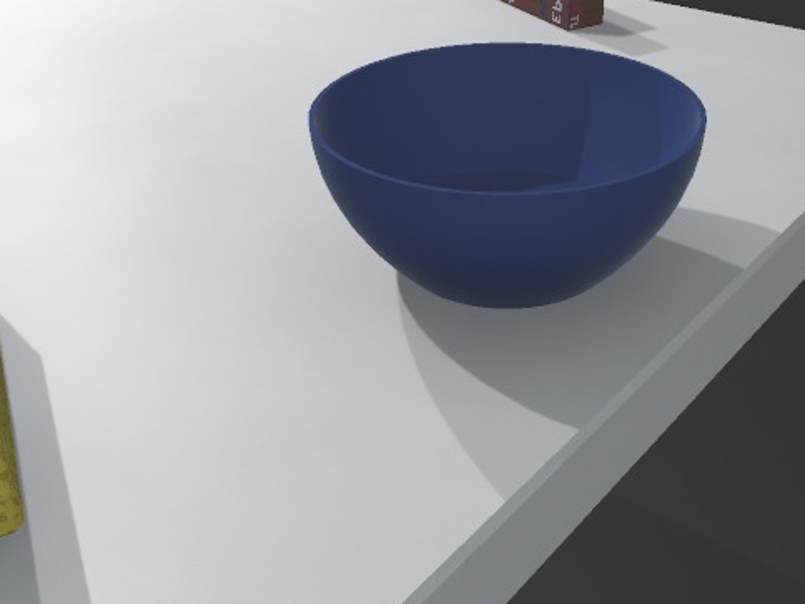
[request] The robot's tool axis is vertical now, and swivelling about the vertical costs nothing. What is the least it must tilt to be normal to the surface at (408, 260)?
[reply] 60 deg
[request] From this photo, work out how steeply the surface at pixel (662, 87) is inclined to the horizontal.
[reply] 85 deg
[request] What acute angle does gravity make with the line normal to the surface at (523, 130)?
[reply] 61 deg
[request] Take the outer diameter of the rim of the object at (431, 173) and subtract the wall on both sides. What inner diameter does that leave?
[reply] 11 centimeters
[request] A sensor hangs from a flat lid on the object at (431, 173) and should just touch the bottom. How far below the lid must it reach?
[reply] 4 centimeters
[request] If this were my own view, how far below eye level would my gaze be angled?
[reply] 32 deg
